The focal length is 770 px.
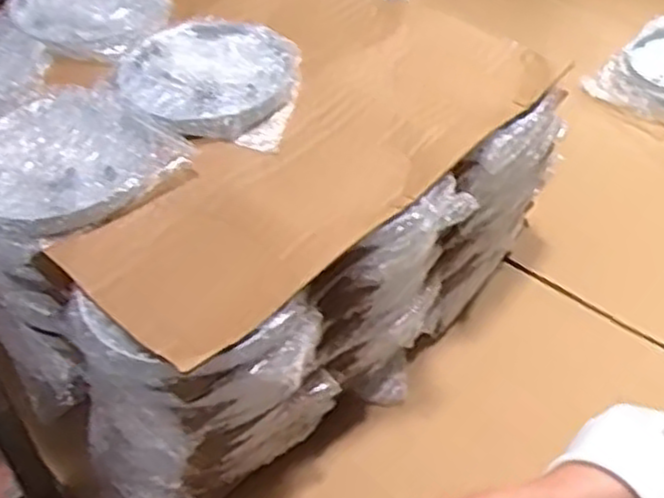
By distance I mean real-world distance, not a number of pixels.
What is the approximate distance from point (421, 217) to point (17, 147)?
0.29 m

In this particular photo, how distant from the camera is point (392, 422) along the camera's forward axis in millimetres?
605

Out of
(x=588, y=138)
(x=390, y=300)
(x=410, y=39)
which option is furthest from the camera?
(x=588, y=138)

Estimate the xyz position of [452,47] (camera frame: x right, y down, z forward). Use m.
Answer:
(0.099, -0.165, 0.637)

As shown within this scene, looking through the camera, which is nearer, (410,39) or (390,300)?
(390,300)

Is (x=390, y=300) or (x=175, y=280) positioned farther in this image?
(x=390, y=300)

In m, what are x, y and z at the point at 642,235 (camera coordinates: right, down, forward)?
(0.287, -0.012, 0.729)

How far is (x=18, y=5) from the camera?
0.67 meters

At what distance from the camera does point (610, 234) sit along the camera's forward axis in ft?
2.38

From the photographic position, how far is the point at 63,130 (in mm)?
549

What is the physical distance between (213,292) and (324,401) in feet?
0.42

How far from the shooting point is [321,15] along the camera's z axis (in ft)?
2.22

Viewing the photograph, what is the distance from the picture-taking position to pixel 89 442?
1.867 ft

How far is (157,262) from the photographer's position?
489mm

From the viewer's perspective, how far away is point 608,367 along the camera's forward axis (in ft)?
2.02

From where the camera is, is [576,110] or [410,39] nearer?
[410,39]

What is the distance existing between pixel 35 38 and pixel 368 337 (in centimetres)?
38.1

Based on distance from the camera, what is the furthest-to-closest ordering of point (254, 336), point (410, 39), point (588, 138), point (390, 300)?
1. point (588, 138)
2. point (410, 39)
3. point (390, 300)
4. point (254, 336)

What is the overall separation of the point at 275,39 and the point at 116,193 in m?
0.20

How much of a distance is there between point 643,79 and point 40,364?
699 millimetres

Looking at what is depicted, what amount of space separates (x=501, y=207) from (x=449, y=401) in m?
0.16

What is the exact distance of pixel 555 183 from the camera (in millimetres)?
757

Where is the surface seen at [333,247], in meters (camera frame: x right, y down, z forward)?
(0.001, -0.001, 0.481)
